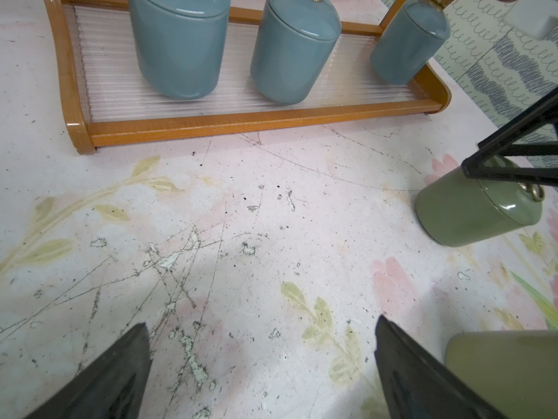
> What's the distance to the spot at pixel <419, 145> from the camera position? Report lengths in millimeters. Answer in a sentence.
It's 363 mm away.
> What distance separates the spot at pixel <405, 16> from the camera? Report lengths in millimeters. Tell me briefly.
About 313 mm from the camera.
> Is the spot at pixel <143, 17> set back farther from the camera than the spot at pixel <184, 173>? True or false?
false
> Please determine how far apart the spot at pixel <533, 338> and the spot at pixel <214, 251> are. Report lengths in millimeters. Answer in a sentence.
I'd say 248 mm.
